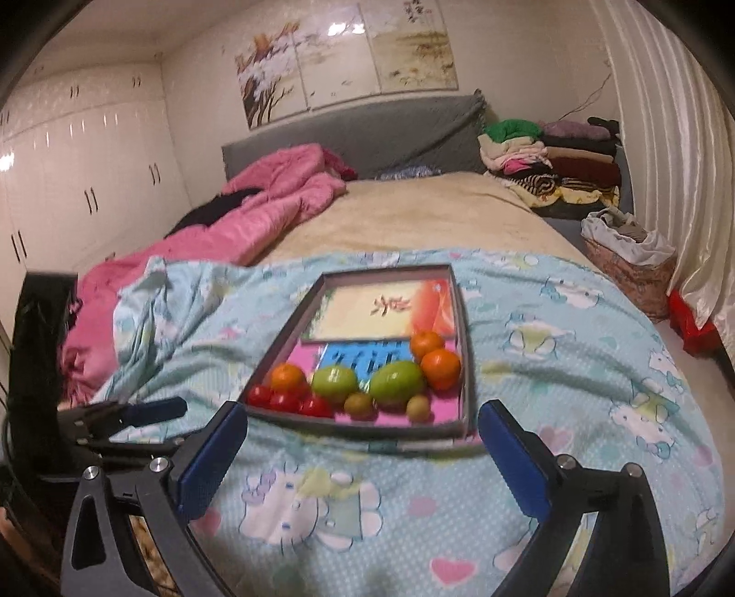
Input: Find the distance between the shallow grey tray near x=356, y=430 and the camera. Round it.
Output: Around 23 cm.
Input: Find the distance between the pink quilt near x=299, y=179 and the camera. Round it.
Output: Around 146 cm.
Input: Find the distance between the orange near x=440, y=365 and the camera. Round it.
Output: Around 25 cm.
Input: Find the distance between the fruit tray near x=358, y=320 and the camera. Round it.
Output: Around 39 cm.
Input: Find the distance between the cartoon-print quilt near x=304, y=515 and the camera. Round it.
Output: Around 19 cm.
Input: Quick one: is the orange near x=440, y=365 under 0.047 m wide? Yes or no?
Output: Yes.
